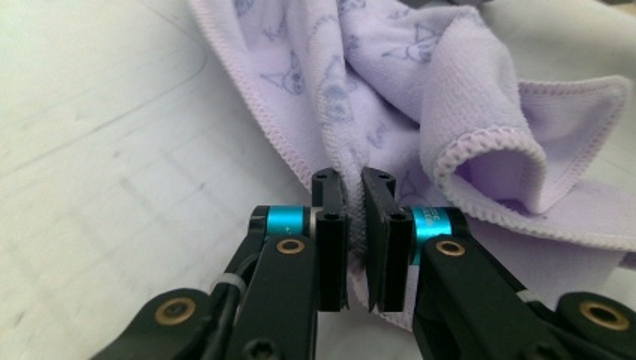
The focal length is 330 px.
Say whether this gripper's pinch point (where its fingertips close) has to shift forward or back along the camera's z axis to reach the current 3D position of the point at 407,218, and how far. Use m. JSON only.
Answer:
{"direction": "back", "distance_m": 0.037}

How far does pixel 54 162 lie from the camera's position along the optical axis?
0.131m

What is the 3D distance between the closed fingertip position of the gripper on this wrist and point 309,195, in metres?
0.018

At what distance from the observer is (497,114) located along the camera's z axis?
85mm

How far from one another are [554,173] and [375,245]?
78mm

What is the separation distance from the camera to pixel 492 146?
8.2 cm

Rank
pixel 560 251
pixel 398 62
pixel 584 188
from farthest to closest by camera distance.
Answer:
pixel 398 62 → pixel 584 188 → pixel 560 251

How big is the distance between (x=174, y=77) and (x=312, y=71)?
8.2 cm

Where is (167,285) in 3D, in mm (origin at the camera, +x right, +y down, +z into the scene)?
(-51, 35, 108)

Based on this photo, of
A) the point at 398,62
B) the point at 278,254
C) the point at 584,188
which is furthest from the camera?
the point at 398,62

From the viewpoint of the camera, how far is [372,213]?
8.7 centimetres

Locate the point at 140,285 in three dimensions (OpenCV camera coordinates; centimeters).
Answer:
(-5.9, 3.5, 10.7)

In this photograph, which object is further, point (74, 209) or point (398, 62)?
point (398, 62)

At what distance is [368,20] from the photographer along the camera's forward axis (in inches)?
6.87

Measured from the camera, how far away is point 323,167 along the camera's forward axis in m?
0.125

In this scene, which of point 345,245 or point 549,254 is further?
point 549,254

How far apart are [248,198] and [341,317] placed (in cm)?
5.8

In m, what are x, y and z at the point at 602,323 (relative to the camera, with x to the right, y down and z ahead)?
(0.047, 0.023, 0.053)

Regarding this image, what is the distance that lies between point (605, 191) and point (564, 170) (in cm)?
3.0

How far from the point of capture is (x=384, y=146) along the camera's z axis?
145 mm

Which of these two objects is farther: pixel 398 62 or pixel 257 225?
pixel 398 62

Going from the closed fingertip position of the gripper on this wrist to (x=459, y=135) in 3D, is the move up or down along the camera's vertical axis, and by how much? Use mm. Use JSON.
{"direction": "up", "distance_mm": 19}

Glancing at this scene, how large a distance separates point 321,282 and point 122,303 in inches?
2.71

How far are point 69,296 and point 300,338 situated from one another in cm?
9.6

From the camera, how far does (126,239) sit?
116mm

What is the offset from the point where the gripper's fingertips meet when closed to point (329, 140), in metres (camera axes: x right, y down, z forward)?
(-0.006, -0.021, 0.001)

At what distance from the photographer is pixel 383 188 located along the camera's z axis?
9.1 cm
